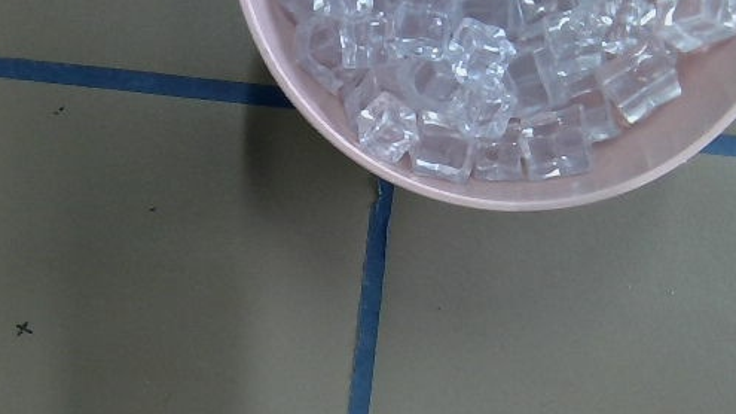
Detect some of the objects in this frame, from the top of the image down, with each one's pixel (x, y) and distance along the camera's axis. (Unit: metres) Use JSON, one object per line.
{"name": "clear plastic cube", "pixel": [317, 40], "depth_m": 0.277}
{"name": "clear plastic cube", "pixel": [366, 42], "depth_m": 0.274}
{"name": "clear plastic cube", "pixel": [478, 51], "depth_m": 0.270}
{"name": "clear plastic cube", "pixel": [524, 79], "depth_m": 0.273}
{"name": "clear plastic cube", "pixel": [640, 81], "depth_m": 0.271}
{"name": "clear plastic cube", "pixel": [434, 85], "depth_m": 0.273}
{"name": "clear plastic cube", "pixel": [387, 128], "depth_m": 0.274}
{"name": "clear plastic cube", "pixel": [552, 145], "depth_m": 0.275}
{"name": "clear plastic cube", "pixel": [443, 149], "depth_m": 0.276}
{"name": "clear plastic cube", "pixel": [500, 158], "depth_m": 0.278}

